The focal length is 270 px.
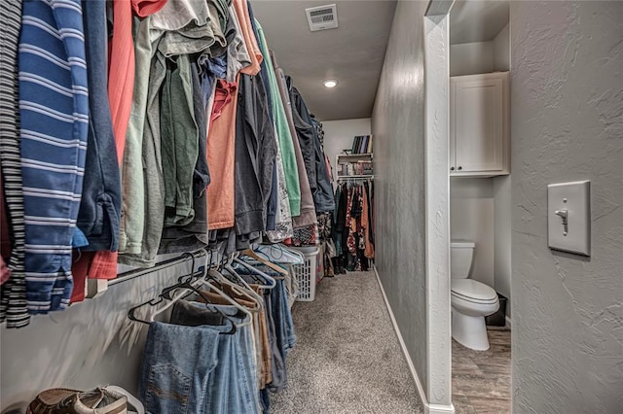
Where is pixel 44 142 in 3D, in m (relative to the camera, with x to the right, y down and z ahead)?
(-0.38, -0.09, 0.39)

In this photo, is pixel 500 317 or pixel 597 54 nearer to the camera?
pixel 597 54

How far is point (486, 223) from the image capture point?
8.11ft

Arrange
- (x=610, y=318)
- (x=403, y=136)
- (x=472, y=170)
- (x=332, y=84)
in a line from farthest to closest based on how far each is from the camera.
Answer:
(x=332, y=84) > (x=472, y=170) > (x=403, y=136) > (x=610, y=318)

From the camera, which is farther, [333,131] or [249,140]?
[333,131]

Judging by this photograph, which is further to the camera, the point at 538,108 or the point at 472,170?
the point at 472,170

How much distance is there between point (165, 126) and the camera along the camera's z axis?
2.12 feet

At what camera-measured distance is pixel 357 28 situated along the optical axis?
210 cm

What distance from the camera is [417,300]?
147 centimetres

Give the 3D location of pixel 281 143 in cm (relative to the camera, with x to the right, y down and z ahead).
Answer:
(-13, -28, 120)

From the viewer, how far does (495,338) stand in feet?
6.95

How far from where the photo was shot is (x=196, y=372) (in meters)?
0.81

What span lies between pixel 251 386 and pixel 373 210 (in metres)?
3.35

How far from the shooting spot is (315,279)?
3031 millimetres

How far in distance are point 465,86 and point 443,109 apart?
3.97ft

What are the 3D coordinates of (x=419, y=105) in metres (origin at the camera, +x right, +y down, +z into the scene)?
(0.54, -0.51, 1.39)

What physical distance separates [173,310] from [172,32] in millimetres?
920

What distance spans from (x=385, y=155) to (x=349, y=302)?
1.48 metres

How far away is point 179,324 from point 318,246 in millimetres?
2061

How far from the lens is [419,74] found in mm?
1382

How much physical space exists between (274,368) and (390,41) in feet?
7.85

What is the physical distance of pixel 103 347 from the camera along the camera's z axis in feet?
3.06

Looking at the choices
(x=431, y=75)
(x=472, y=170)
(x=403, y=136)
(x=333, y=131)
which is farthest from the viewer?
(x=333, y=131)
